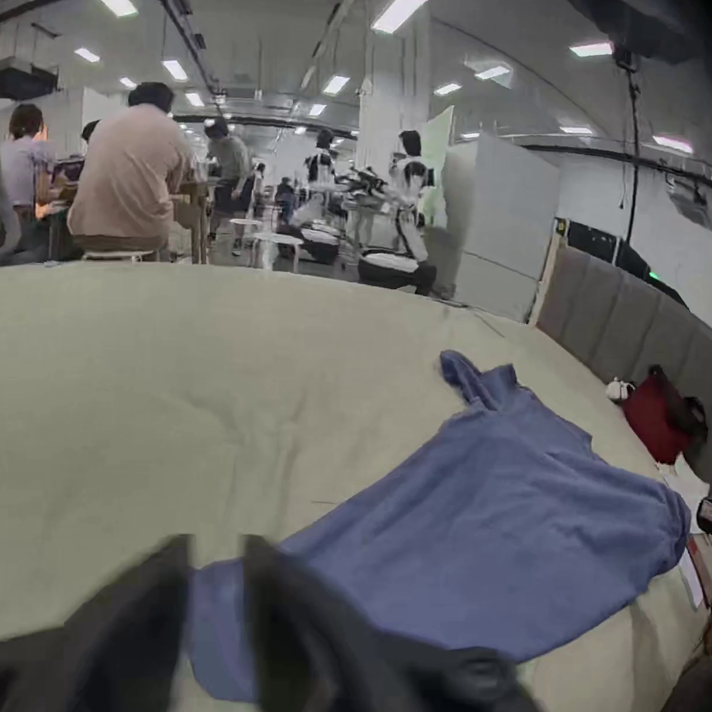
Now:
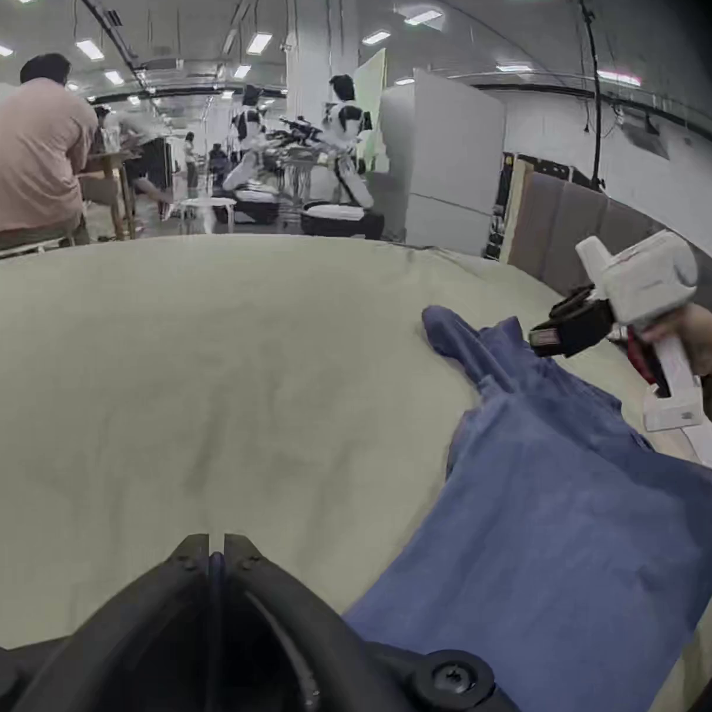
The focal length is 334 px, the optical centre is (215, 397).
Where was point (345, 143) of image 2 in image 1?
[407, 198]
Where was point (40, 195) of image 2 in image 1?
[140, 210]
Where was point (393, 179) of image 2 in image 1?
[449, 235]
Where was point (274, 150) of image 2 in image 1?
[340, 193]
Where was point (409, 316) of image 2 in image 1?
[430, 356]
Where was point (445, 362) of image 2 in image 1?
[449, 388]
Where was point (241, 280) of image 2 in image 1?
[312, 314]
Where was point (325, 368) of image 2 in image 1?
[366, 378]
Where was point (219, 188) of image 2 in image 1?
[284, 223]
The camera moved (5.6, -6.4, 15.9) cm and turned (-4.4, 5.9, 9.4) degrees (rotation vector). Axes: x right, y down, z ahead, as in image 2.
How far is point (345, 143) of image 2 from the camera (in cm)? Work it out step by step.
In image 1: (407, 198)
Lens distortion: too large to triangulate
Depth: about 197.2 cm
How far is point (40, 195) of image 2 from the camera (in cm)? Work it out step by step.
In image 1: (140, 210)
Lens distortion: too large to triangulate
Depth: about 84.7 cm
